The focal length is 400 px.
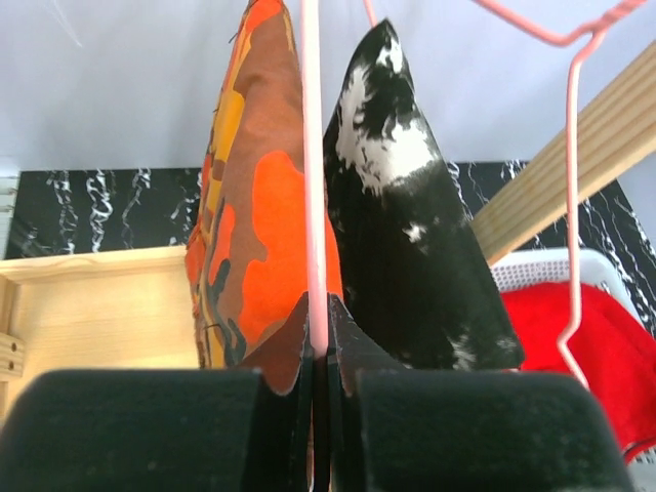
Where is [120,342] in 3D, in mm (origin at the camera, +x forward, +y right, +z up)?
(519, -274, -122)

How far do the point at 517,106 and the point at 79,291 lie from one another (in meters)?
0.716

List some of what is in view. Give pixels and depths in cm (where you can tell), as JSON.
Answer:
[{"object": "black trousers", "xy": [410, 236], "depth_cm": 30.1}, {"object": "pink hanger wire", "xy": [313, 185]}, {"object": "patterned trousers", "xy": [261, 227], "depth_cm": 17.7}]

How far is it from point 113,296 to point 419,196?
450 millimetres

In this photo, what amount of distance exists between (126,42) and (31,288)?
341 millimetres

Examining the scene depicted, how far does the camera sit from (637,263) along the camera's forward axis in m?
0.745

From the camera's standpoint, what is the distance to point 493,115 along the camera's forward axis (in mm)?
659

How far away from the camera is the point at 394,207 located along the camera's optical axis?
30.7cm

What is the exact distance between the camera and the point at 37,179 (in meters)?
0.598

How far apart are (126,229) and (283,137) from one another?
1.607 feet

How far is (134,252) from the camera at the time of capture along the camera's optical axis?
0.527 meters

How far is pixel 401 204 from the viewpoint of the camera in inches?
11.86

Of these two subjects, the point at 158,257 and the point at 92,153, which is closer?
the point at 158,257

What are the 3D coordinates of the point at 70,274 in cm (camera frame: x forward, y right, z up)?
(52.4, -34.3, -3.2)

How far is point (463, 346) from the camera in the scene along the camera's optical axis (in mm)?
281

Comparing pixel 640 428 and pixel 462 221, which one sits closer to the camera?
pixel 462 221

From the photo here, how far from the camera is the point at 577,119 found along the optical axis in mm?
273
